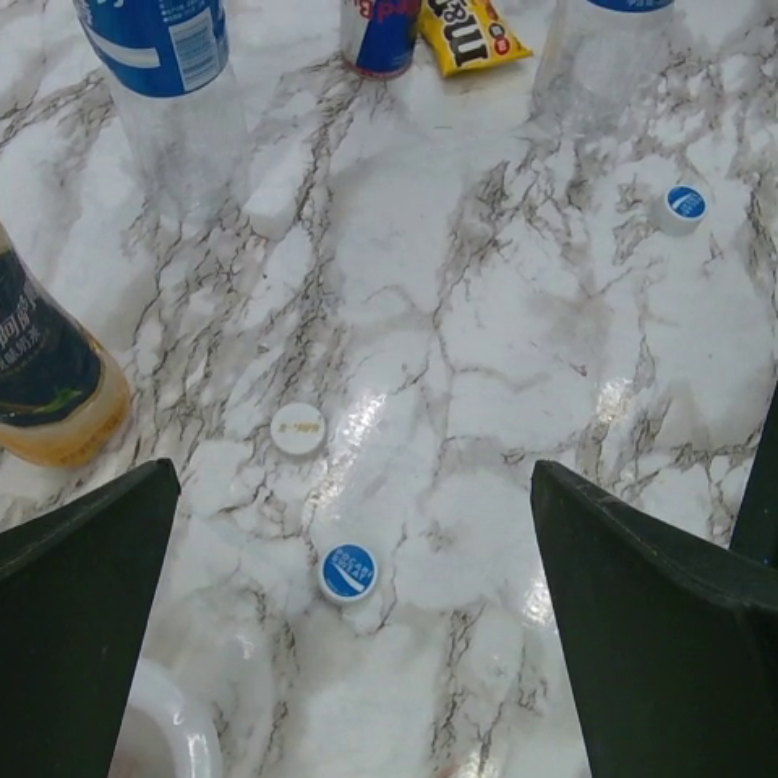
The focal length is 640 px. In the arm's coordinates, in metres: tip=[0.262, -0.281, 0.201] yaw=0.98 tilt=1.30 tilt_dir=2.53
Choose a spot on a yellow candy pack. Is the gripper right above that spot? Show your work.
Yellow candy pack: pixel (465, 33)
Spot straight below the gripper: (347, 580)
Offset right in the image ≈ 0.076 m
Offset up in the image ≈ 0.364 m
Image right, in the arm's axes = (cos(yaw), sin(yaw)) = (cos(0.98), sin(0.98)) = (0.557, 0.830)
Image up, in the arm's axes = (-sin(yaw), cos(yaw)) = (-0.830, 0.557)
Move = offset right * image right + offset up * image up = 0.076 * (0.557, 0.830) + 0.364 * (-0.830, 0.557) = (-0.260, 0.266) m
New position = tip + move = (0.262, -0.281) + (-0.260, 0.266) = (0.002, -0.015) m
Length of the move = sqrt((-0.260)^2 + 0.266^2) = 0.372 m
Lined up (within 0.02 m)? 0.372 >= 0.02, so no
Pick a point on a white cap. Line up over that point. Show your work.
White cap: pixel (683, 209)
Spot straight below the gripper: (347, 580)
Offset right in the image ≈ 0.208 m
Offset up in the image ≈ 0.226 m
Image right, in the arm's axes = (cos(yaw), sin(yaw)) = (cos(0.98), sin(0.98)) = (0.557, 0.830)
Image up, in the arm's axes = (-sin(yaw), cos(yaw)) = (-0.830, 0.557)
Move = offset right * image right + offset up * image up = 0.208 * (0.557, 0.830) + 0.226 * (-0.830, 0.557) = (-0.072, 0.299) m
New position = tip + move = (0.262, -0.281) + (-0.072, 0.299) = (0.190, 0.018) m
Length of the move = sqrt((-0.072)^2 + 0.299^2) = 0.308 m
Already lined up (within 0.02 m)? 0.308 >= 0.02, so no
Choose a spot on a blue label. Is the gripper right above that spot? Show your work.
Blue label: pixel (164, 47)
Spot straight below the gripper: (347, 580)
Offset right in the image ≈ -0.084 m
Offset up in the image ≈ 0.208 m
Image right, in the arm's axes = (cos(yaw), sin(yaw)) = (cos(0.98), sin(0.98)) = (0.557, 0.830)
Image up, in the arm's axes = (-sin(yaw), cos(yaw)) = (-0.830, 0.557)
Move = offset right * image right + offset up * image up = -0.084 * (0.557, 0.830) + 0.208 * (-0.830, 0.557) = (-0.219, 0.046) m
New position = tip + move = (0.262, -0.281) + (-0.219, 0.046) = (0.043, -0.235) m
Length of the move = sqrt((-0.219)^2 + 0.046^2) = 0.224 m
Lined up (within 0.02 m)? 0.224 >= 0.02, so no
